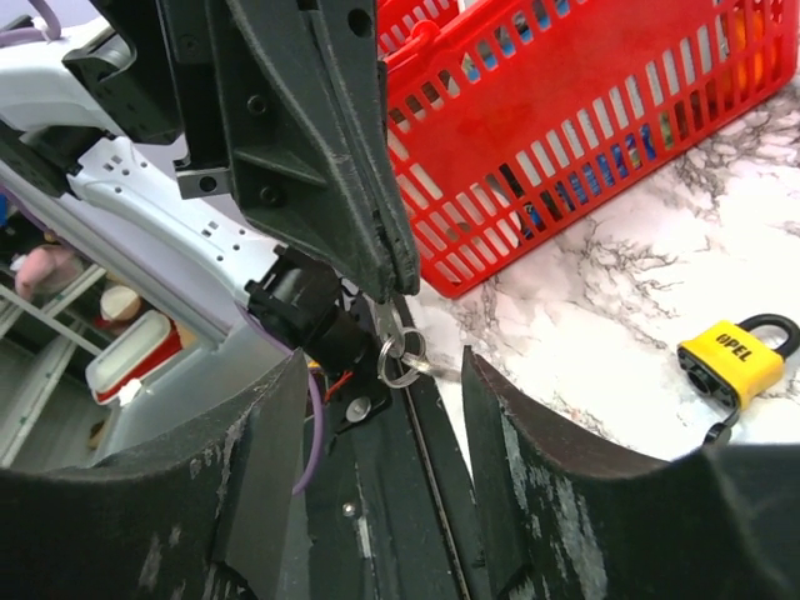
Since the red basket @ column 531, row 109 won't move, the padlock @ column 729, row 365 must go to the left in the image to meet it.
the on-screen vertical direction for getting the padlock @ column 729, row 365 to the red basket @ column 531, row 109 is up
